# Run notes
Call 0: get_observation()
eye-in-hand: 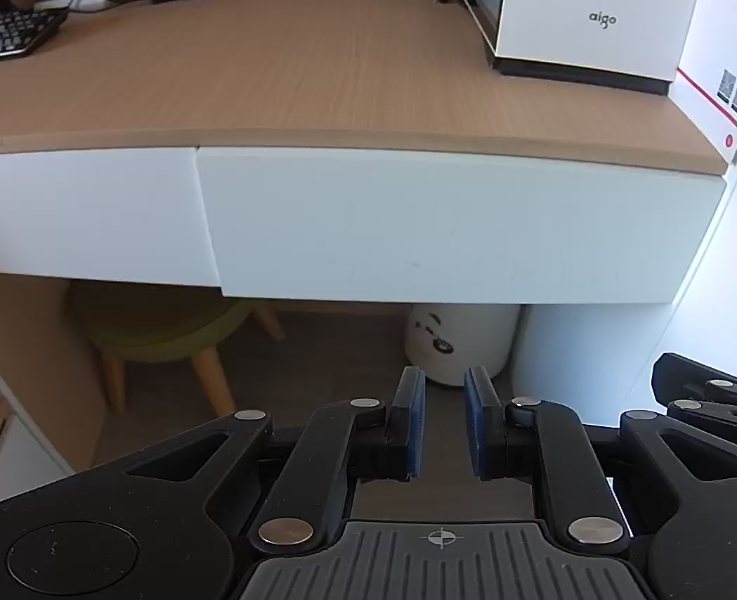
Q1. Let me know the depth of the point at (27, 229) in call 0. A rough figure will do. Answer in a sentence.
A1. The distance between the camera and the point at (27, 229) in call 0 comes out to 0.47 meters.

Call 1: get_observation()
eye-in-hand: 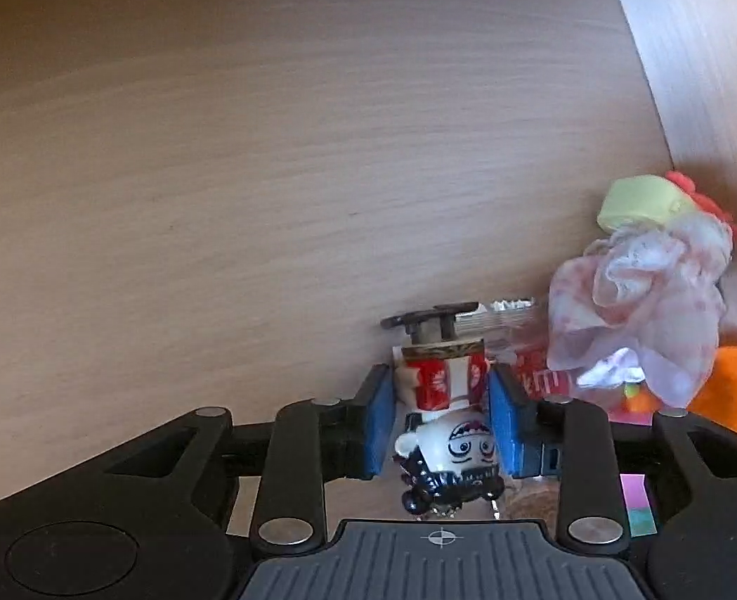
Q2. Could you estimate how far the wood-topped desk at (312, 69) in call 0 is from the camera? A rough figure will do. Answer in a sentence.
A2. Seen from the camera, the wood-topped desk at (312, 69) in call 0 lies at a depth of 0.49 meters.

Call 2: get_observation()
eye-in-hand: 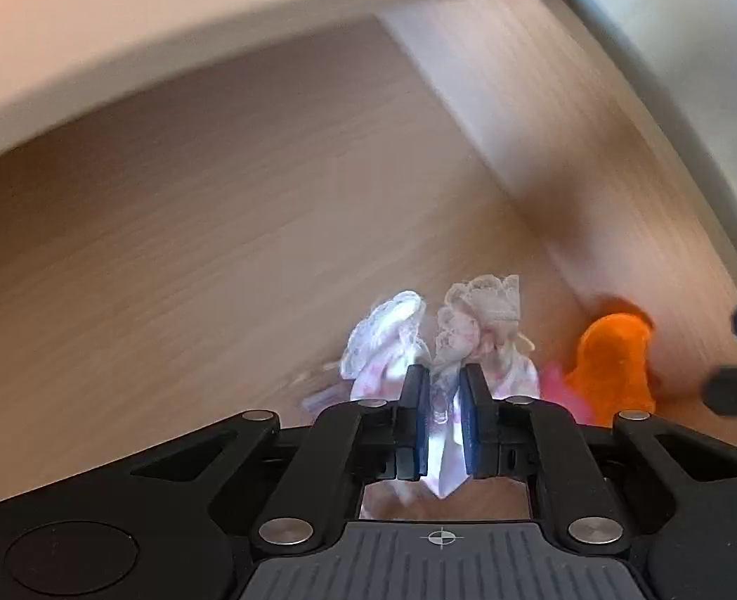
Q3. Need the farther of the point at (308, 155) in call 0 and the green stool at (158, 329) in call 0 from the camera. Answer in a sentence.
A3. Of the point at (308, 155) in call 0 and the green stool at (158, 329) in call 0, the more distant from the viewpoint is the green stool at (158, 329) in call 0.

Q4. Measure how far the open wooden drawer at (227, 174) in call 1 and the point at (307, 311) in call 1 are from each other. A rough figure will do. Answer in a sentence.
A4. The real-world distance between the open wooden drawer at (227, 174) in call 1 and the point at (307, 311) in call 1 is approximately 0.05 meters.

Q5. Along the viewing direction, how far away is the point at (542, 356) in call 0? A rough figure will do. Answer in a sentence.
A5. The point at (542, 356) in call 0 appears at a camera distance of 1.01 meters.

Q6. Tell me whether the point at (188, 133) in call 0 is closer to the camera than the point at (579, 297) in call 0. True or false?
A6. true

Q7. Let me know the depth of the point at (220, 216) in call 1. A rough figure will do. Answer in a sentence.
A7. Relative to the camera, the point at (220, 216) in call 1 sits at a depth of 0.17 meters.

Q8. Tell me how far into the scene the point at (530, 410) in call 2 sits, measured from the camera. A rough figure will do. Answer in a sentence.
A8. From the lens, the point at (530, 410) in call 2 is about 0.10 meters away.

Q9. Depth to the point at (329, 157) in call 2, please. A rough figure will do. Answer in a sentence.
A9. The distance between the lens and the point at (329, 157) in call 2 is 0.25 meters.

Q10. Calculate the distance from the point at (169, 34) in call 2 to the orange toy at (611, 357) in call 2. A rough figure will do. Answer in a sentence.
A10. Taking depth into account, the point at (169, 34) in call 2 and the orange toy at (611, 357) in call 2 are 0.24 meters apart.

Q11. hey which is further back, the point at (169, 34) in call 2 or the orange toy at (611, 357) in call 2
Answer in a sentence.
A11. Seen from the camera, of the point at (169, 34) in call 2 and the orange toy at (611, 357) in call 2 the further one is the orange toy at (611, 357) in call 2.

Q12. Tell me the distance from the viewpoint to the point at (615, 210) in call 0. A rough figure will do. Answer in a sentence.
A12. Seen from the camera, the point at (615, 210) in call 0 lies at a depth of 0.42 meters.

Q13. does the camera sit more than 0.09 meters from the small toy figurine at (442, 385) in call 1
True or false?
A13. true

